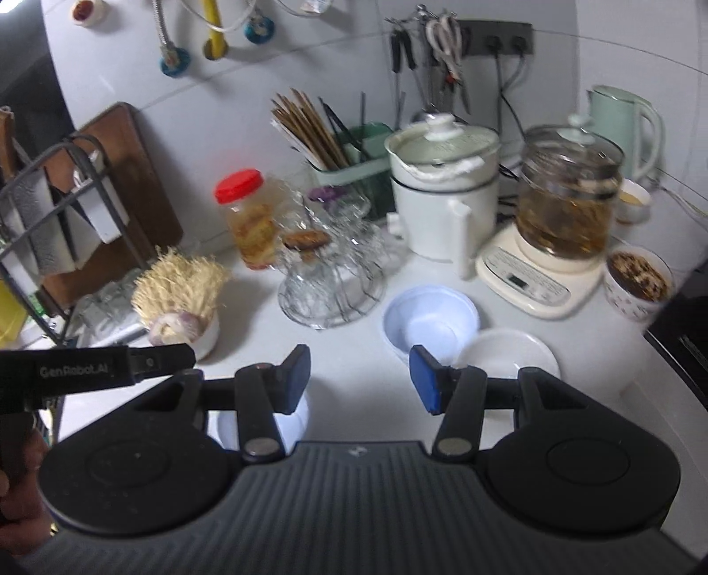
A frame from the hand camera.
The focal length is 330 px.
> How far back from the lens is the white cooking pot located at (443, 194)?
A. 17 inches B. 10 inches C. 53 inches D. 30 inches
A.
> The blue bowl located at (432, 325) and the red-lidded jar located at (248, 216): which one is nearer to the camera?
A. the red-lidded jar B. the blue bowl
B.
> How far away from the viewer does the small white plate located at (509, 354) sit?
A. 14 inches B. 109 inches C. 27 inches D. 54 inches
A.
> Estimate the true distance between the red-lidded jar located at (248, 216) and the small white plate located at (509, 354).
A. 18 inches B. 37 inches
A.
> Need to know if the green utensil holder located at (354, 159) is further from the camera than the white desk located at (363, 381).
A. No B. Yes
B.
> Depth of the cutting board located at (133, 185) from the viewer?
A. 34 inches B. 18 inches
B.
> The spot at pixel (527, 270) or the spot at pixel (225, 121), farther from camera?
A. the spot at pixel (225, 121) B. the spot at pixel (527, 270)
A.
